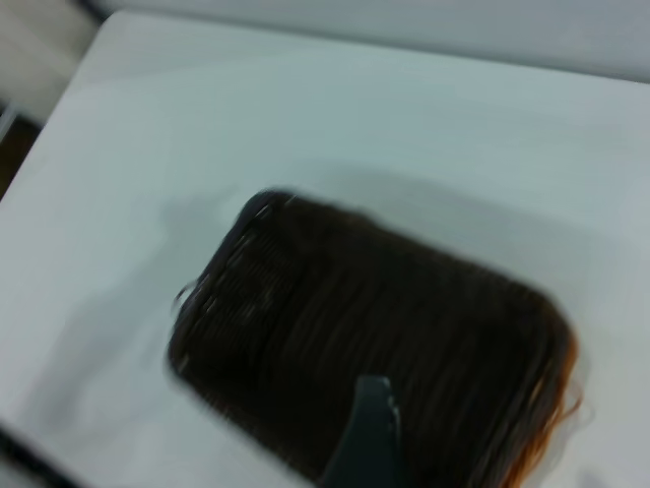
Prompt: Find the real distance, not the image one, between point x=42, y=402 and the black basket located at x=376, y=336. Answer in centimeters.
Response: approximately 45.0 centimeters

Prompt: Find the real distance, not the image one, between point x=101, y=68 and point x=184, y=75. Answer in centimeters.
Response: approximately 18.1 centimeters

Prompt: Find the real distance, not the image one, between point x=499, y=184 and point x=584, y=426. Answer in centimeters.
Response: approximately 25.2 centimeters

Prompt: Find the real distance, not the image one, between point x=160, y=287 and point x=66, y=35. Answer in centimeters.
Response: approximately 54.1 centimeters

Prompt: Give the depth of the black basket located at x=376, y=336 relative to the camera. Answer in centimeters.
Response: approximately 60.0 centimeters

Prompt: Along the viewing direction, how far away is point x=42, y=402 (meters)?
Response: approximately 0.777 meters

